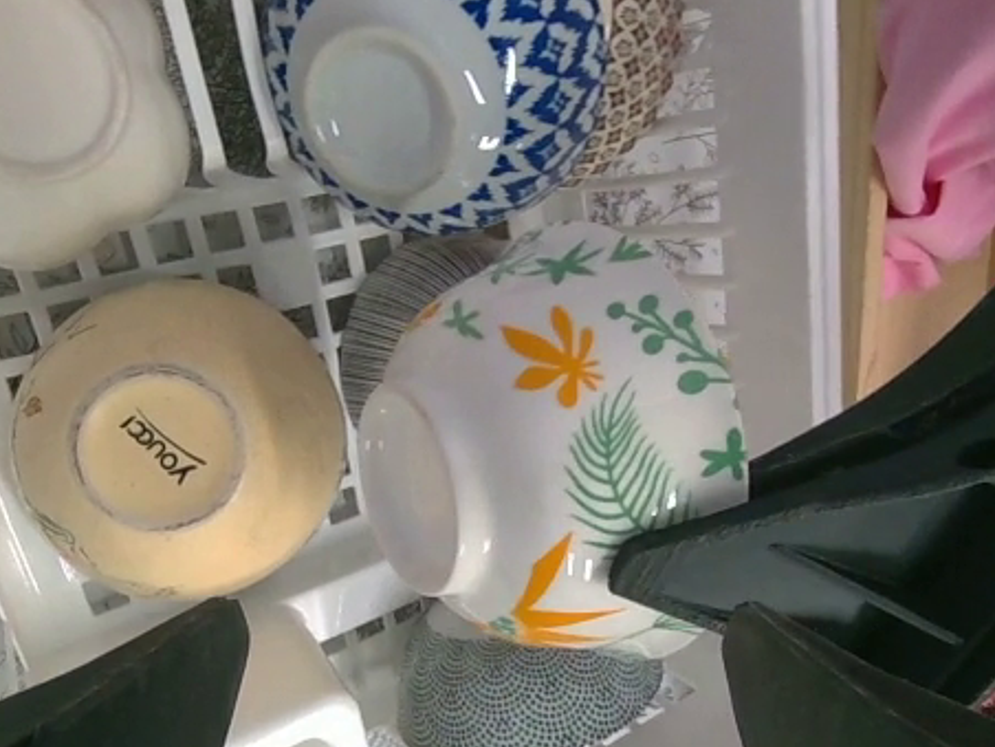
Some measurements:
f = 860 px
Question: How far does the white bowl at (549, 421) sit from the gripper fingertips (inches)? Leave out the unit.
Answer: 2.1

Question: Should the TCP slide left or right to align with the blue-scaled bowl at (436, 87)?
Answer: left

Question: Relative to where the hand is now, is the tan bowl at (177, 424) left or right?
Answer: left

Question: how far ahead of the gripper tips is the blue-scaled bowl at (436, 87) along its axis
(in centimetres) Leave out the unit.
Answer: 16.7

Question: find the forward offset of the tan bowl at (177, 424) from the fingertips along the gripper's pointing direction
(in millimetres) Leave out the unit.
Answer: 93

